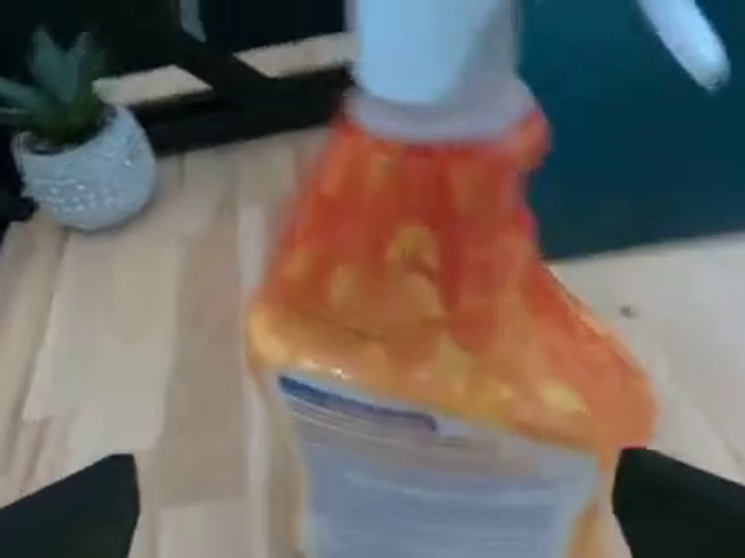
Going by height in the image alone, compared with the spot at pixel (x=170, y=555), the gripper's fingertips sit higher.
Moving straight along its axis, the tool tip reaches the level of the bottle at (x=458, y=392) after 7.3 cm.
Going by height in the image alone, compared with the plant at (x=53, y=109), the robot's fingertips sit lower.
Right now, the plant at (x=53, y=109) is 42.6 cm from the gripper tips.
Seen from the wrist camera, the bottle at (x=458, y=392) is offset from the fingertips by 3.0 cm right.
